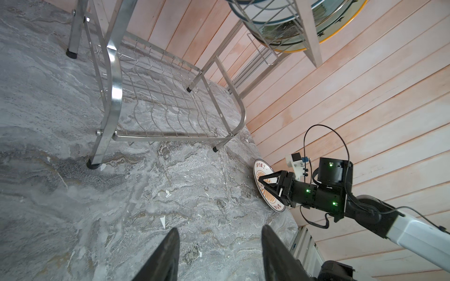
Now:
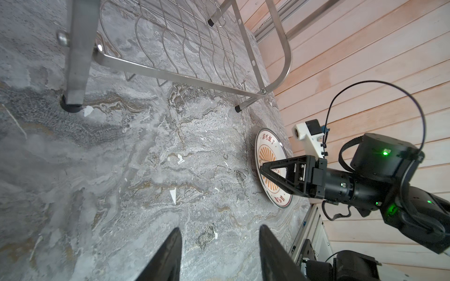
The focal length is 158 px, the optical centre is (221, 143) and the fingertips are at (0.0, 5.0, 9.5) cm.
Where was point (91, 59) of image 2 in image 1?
[110, 138]
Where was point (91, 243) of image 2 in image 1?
[104, 257]
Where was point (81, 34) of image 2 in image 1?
[108, 128]
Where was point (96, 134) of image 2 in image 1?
[108, 181]
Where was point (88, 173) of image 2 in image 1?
[102, 208]
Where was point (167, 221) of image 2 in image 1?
[158, 241]
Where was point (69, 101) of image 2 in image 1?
[93, 162]
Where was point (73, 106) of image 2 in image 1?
[95, 165]
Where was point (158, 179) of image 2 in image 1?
[151, 210]
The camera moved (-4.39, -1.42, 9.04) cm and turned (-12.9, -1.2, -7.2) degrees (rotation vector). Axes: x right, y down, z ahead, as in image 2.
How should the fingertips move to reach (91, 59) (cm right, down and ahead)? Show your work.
Same point in image 1: (110, 138)
Lens distortion: small, but non-square pixels can throw off triangulation
Estimated depth ~ 11.0 cm
Right of the camera ~ -9.1 cm
Down from the camera ~ -5.5 cm
Offset = (right, down, depth) - fingertips = (-9.1, -5.5, 11.0) - (0.0, 5.0, 9.5) = (-9.1, -10.5, 1.5) cm
Between the fingers? no
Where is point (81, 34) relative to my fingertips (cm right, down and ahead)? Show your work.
Same point in image 1: (108, 128)
Lens distortion: small, but non-square pixels can throw off triangulation
Estimated depth ~ 9.4 cm
Right of the camera ~ -8.4 cm
Down from the camera ~ -6.1 cm
Offset = (right, down, depth) - fingertips = (-8.4, -6.1, 9.4) - (0.0, 5.0, 9.5) = (-8.4, -11.1, -0.1) cm
Between the fingers? no
